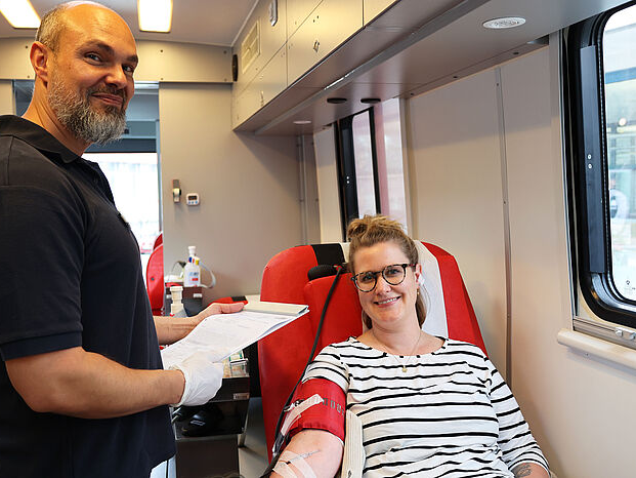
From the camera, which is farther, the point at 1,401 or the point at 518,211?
the point at 518,211

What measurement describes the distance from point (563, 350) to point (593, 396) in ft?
0.67

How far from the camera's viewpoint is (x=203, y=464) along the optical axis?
103 inches

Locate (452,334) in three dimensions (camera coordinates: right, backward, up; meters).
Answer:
(0.55, -2.36, -0.40)

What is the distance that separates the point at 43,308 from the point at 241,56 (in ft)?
11.9

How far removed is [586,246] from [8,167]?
189cm

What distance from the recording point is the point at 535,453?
192 cm

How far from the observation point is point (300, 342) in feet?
7.72

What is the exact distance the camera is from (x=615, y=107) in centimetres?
198

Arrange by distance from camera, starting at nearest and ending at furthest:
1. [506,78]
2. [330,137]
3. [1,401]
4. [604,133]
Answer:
[1,401] < [604,133] < [506,78] < [330,137]

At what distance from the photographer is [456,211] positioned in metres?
2.86

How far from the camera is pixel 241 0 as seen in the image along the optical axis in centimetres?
360

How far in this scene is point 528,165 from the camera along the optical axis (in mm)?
2351

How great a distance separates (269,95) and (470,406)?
2131 millimetres

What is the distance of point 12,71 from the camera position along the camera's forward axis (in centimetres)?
419

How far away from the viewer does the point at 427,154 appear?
10.0ft

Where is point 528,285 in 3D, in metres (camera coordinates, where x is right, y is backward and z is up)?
(0.89, -2.41, -0.20)

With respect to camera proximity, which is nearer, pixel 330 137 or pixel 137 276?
pixel 137 276

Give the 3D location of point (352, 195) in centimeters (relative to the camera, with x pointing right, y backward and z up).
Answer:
(25, -408, 31)

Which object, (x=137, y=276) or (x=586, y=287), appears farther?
(x=586, y=287)

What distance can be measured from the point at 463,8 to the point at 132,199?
25.7ft

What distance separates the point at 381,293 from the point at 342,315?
12.2 inches

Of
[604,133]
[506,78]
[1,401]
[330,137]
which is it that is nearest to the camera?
[1,401]
